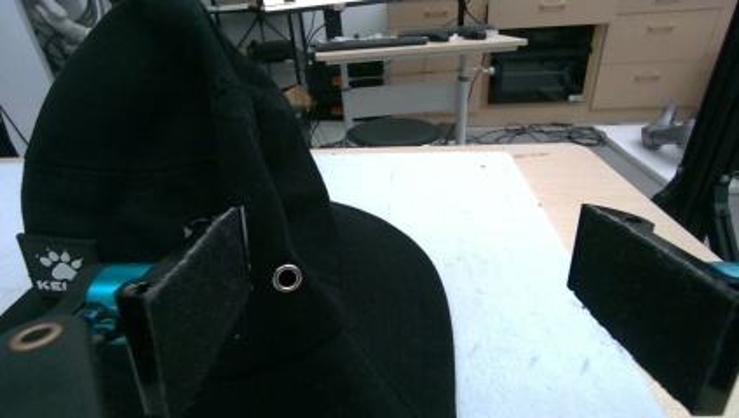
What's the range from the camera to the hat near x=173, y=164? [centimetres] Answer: 15.4 centimetres
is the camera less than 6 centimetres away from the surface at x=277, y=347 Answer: nope
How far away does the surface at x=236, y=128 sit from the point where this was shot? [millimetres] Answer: 119 millimetres
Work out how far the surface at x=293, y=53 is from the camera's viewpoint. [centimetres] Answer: 296.0 centimetres
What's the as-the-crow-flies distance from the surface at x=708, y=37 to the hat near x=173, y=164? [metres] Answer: 3.080 metres
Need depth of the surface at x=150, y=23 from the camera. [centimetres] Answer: 14.5 centimetres
